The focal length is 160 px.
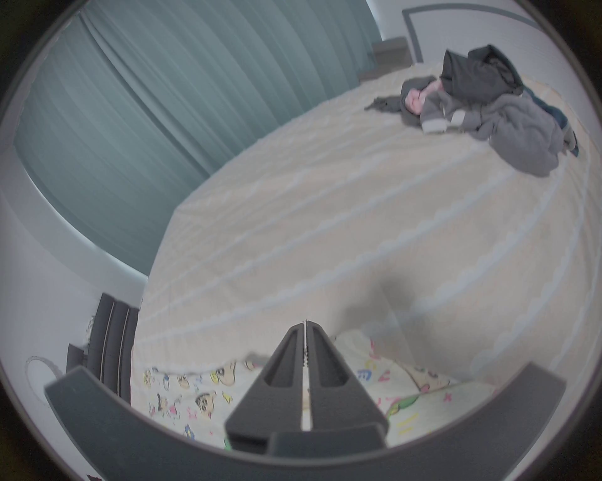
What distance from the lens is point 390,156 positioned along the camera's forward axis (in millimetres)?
248

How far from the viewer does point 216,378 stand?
145 mm

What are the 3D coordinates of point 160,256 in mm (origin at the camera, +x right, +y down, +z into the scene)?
(-637, 71, 595)

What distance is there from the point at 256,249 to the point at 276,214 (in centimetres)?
8.0

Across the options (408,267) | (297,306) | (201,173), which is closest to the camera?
(408,267)

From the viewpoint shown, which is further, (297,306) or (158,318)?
(158,318)

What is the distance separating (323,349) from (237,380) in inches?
5.53

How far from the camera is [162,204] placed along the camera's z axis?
114.5cm

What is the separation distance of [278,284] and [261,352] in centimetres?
9.4

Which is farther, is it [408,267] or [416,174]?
[416,174]

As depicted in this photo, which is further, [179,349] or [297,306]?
[179,349]

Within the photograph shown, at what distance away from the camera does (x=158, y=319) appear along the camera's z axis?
1.102 ft

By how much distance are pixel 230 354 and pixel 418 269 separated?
0.878ft

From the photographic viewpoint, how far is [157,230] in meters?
1.302

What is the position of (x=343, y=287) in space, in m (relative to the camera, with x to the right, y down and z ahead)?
(0.050, 0.054, 0.181)

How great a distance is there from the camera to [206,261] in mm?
351

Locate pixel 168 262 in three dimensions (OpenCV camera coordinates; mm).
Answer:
(-489, 80, 496)

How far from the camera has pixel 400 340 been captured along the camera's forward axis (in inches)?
4.86

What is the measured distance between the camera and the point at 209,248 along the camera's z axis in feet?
1.239

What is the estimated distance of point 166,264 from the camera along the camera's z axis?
500 mm

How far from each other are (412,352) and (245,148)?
131.5 centimetres

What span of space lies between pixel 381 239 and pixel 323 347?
158 millimetres

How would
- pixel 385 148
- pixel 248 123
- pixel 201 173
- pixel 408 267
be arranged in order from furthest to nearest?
pixel 201 173
pixel 248 123
pixel 385 148
pixel 408 267
